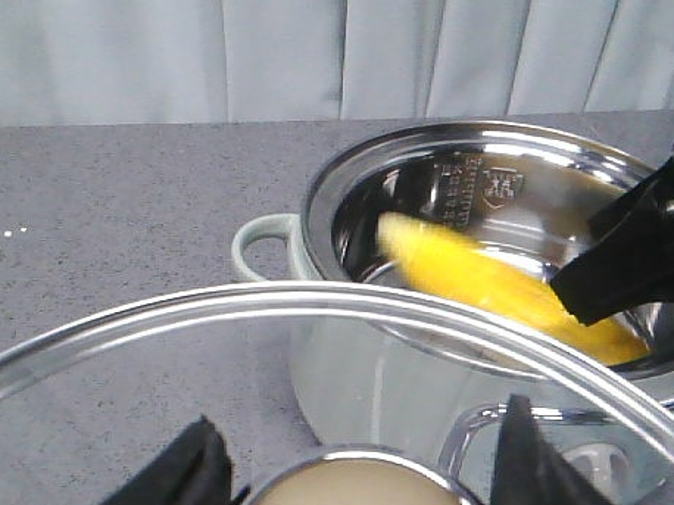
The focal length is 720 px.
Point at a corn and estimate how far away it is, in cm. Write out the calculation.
Location: (439, 261)
Endpoints: (378, 237), (644, 342)
Apparent span = sqrt((644 - 378)**2 + (342 - 237)**2) = 286 px
Physical span ~ 16.8 cm
Depth = focal length * physical span / apparent span = 720 * 16.8 / 286 = 42.3 cm
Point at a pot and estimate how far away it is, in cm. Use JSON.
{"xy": [520, 187], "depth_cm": 48.1}
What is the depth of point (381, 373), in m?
0.324
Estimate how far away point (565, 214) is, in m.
0.476
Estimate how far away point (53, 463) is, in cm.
40.8
